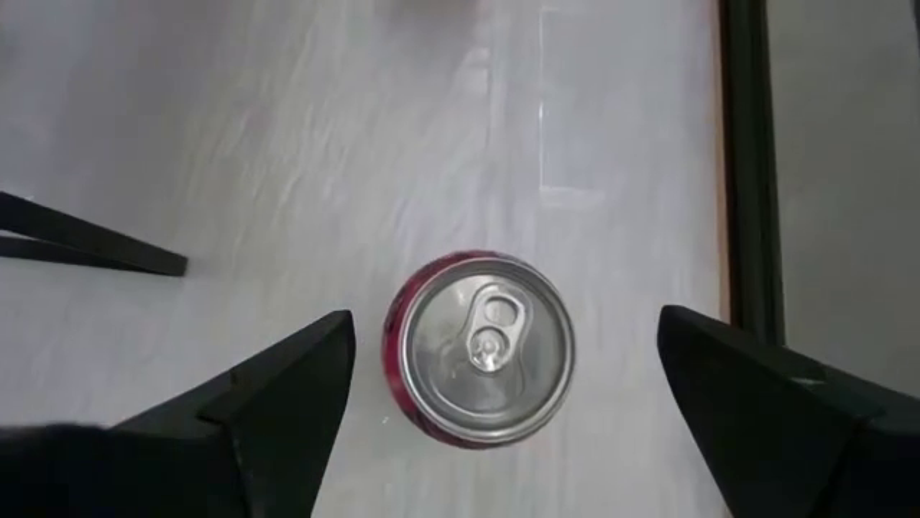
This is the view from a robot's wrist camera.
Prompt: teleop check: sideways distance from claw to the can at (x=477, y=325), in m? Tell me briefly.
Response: It's 0.005 metres left.

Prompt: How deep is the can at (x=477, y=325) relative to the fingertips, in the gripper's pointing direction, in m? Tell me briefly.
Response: About 0.041 metres, forward only.

